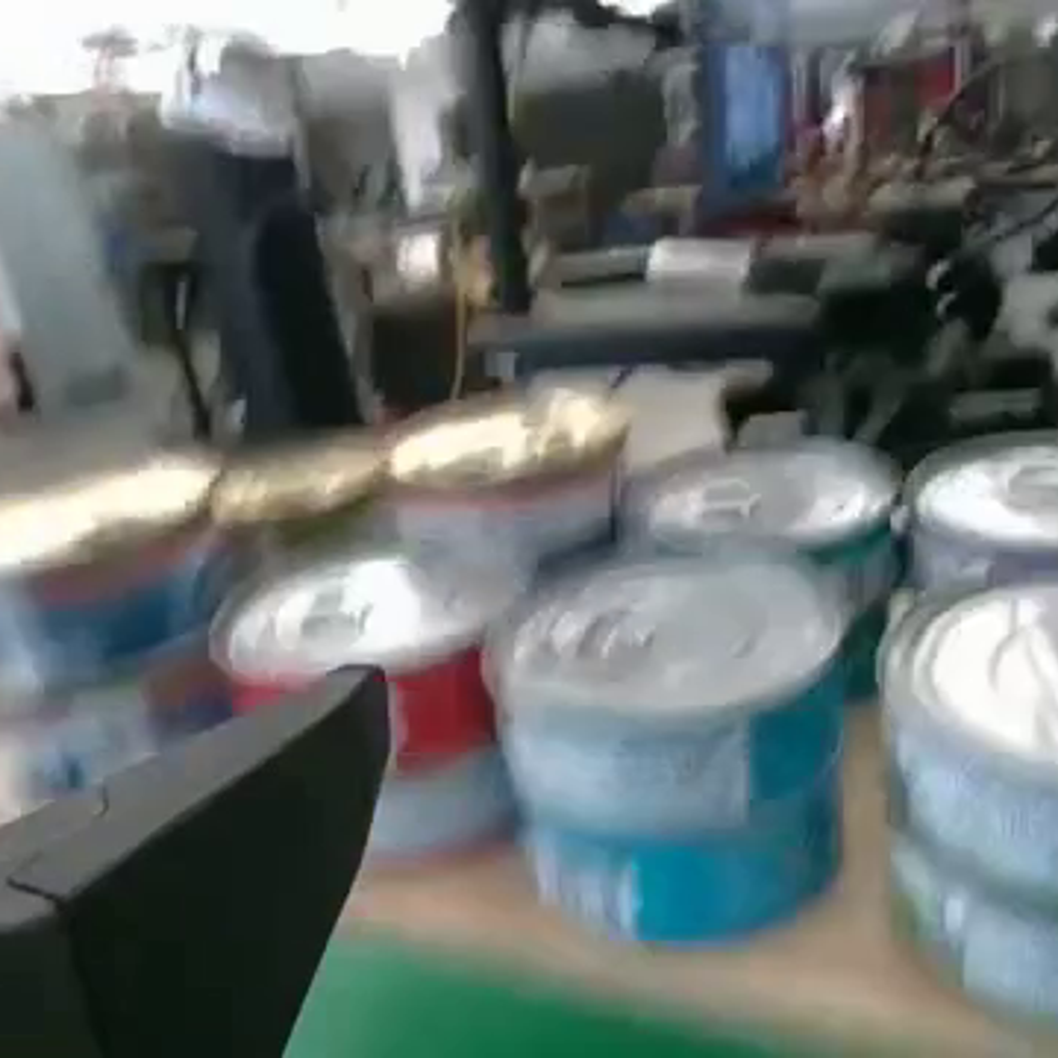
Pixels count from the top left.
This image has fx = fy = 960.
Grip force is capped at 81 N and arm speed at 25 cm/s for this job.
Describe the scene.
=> Several round cans with shiny lids stand close together, some of them stacked, on a light brown surface with a green area in front. A dark gripper part reaches in from the lower left. The background is a blurry, cluttered room.
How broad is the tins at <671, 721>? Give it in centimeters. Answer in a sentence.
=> For the tins at <671, 721>, the width is 7.8 centimetres.
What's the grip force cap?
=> The grip force is capped at 81 N.
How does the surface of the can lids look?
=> Shiny and metallic
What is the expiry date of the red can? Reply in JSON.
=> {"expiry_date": null, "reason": "cannot tell from the photo"}
